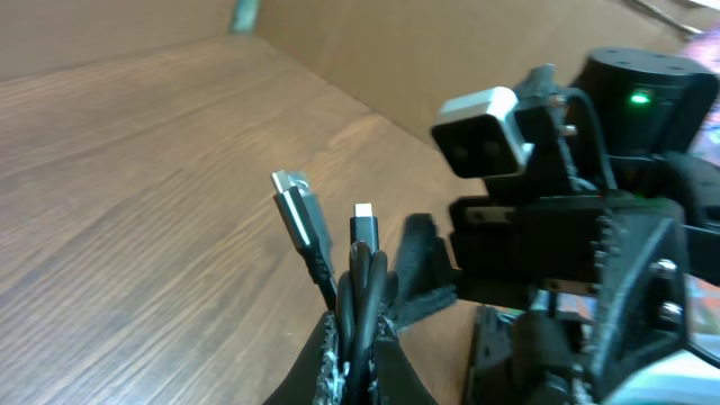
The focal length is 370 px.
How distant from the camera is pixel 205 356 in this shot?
1.206 feet

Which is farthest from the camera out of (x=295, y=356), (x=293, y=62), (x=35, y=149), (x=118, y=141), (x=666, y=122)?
(x=293, y=62)

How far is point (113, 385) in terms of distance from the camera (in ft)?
1.05

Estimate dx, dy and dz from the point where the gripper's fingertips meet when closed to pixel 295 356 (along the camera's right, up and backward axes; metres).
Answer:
(-0.073, -0.137, -0.312)

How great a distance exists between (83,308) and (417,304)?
1.096 feet

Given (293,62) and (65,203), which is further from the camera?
(293,62)

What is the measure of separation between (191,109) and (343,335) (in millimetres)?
639

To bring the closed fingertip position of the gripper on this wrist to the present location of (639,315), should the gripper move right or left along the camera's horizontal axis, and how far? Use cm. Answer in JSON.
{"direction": "right", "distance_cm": 11.4}

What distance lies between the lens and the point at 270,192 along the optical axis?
22.22 inches

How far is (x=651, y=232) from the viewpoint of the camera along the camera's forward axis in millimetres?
147

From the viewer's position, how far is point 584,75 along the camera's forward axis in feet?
0.74

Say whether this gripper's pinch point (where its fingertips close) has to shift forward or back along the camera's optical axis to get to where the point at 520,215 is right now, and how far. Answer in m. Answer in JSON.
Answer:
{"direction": "forward", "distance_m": 0.105}

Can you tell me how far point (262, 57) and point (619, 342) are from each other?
0.89m

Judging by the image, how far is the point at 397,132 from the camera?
88.7cm

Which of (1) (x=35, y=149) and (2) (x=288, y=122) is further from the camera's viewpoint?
(2) (x=288, y=122)

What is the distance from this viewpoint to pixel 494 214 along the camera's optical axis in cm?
22.1

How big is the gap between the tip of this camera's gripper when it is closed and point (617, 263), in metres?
0.11

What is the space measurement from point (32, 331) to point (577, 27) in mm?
901

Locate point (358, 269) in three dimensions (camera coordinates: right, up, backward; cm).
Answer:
(-0.1, -1.7, -9.4)

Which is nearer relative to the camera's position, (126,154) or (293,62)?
(126,154)

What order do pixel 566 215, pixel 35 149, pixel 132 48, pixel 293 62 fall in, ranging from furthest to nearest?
pixel 293 62 → pixel 132 48 → pixel 35 149 → pixel 566 215

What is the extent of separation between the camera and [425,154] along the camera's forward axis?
2.842 feet

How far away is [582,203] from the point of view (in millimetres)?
180

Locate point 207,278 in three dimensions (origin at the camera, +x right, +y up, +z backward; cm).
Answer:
(-17.9, -8.8, -42.5)

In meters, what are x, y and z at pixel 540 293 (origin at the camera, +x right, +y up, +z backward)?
(0.104, -0.052, -0.212)

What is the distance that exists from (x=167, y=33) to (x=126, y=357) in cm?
61.9

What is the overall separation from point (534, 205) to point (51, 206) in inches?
19.22
